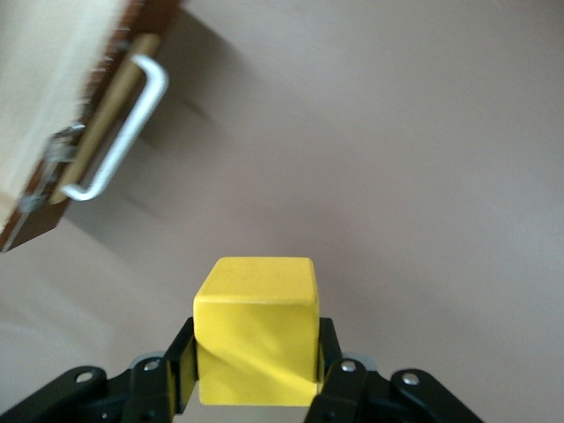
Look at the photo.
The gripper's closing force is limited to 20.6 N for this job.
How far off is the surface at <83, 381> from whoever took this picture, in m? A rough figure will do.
Approximately 0.10 m.
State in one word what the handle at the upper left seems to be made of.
Metal
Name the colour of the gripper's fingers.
Mostly black
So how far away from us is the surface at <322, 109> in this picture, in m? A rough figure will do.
Roughly 0.45 m from the viewpoint.
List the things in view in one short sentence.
A yellow block is held between black gripper fingers above a pale grey surface, with part of a brown wooden box with a silver handle at the upper left.
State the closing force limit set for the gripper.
20.6 N
